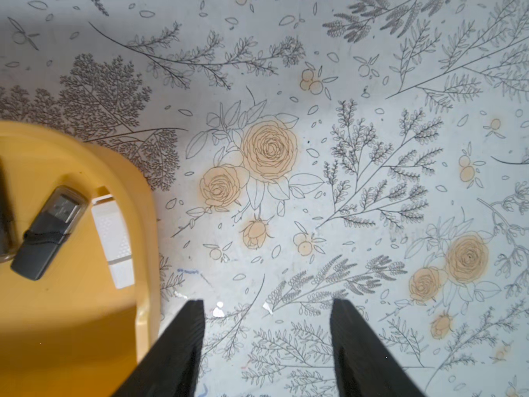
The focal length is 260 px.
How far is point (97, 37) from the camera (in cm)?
15.8
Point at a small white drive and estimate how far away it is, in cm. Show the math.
Pixel: (106, 212)
Edges: (101, 196), (129, 285)
Size in pixels = √((129 − 101)² + (285 − 196)²) = 93 px
Physical size ≈ 5.5 cm
Distance = focal length × physical size ÷ size in pixels = 260 × 5.5 ÷ 93 = 15.4 cm
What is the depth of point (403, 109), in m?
0.192
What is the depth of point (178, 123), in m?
0.170
